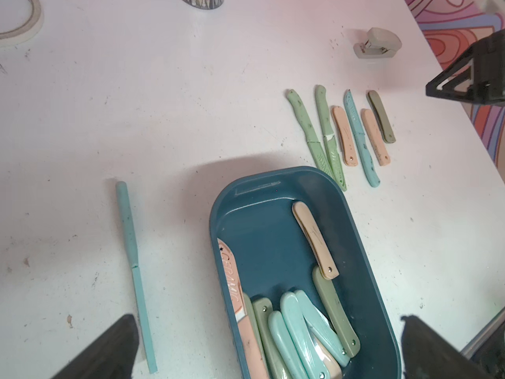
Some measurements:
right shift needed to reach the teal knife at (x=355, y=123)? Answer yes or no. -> Yes
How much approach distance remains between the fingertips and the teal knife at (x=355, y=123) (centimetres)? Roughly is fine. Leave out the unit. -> 37
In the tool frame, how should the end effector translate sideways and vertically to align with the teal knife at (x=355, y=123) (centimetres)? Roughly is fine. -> 15 to the right, then 3 down
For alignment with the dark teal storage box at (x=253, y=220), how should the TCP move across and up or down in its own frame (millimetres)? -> 16 to the left, then 99 down
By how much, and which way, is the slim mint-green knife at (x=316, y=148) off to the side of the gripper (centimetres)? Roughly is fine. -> 8 to the right
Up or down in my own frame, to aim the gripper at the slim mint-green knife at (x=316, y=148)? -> down
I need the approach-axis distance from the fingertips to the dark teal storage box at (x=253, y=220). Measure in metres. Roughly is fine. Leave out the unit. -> 0.20
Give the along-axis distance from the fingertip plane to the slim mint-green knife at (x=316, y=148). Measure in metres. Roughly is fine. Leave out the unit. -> 0.31
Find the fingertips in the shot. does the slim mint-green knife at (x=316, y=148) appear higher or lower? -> Higher
